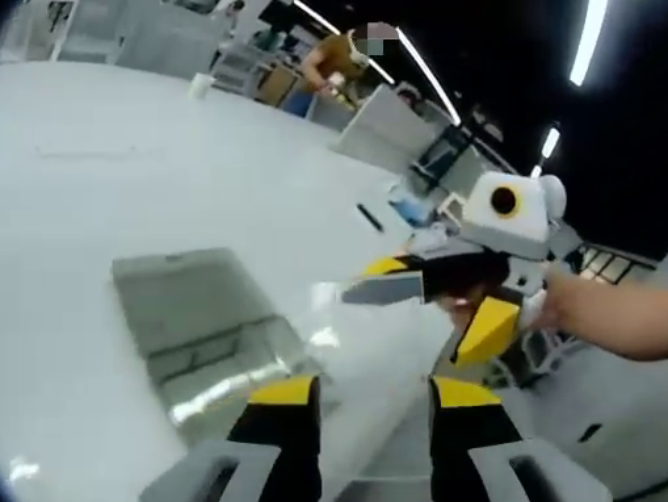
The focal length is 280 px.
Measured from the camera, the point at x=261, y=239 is 44 cm away.
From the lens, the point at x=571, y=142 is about 296 cm away.
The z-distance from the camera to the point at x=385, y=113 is 116 cm.
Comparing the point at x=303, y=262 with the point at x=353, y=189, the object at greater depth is the point at x=353, y=189.
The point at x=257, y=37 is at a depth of 284 cm.
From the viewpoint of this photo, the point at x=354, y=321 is 43 cm away.
